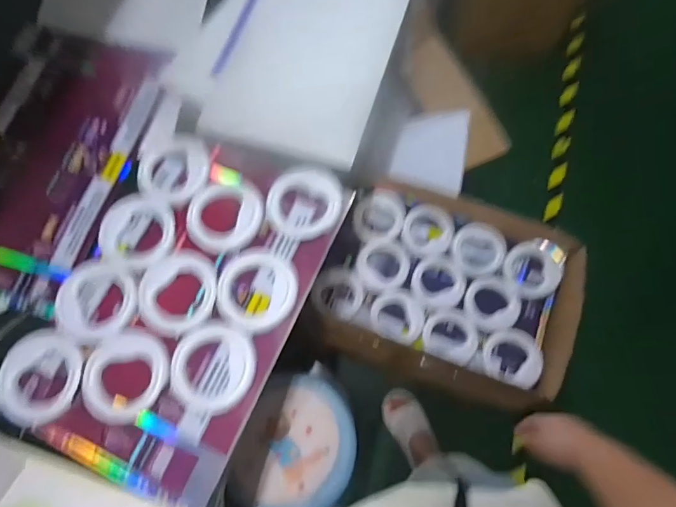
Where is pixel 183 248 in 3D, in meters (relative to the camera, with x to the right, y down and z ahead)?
(-0.272, -0.008, 0.714)

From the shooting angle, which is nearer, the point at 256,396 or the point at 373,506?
the point at 373,506

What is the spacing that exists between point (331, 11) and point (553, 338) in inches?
34.78

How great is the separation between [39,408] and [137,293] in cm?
23.2

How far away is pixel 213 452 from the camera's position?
0.60 meters

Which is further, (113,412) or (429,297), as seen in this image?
(429,297)

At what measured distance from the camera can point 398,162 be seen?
1.38 meters

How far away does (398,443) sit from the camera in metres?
1.27

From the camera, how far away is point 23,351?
2.188 feet

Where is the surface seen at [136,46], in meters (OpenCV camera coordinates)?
(-0.436, -0.444, 0.886)

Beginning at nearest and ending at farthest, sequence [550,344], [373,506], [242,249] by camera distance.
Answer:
[373,506]
[242,249]
[550,344]

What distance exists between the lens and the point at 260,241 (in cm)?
71.3

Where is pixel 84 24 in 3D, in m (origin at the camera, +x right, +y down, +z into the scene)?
(-0.639, -0.575, 1.036)

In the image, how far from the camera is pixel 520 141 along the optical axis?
175.8 cm

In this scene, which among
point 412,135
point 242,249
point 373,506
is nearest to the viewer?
point 373,506

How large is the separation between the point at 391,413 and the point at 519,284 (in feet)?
1.89

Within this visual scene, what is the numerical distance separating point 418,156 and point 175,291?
3.108 feet

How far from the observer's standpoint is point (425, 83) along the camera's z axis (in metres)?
1.50

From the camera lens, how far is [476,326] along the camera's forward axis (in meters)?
1.01

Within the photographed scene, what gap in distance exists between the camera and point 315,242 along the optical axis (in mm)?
720

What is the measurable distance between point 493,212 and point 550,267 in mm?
198

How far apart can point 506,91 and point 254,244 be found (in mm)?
1505
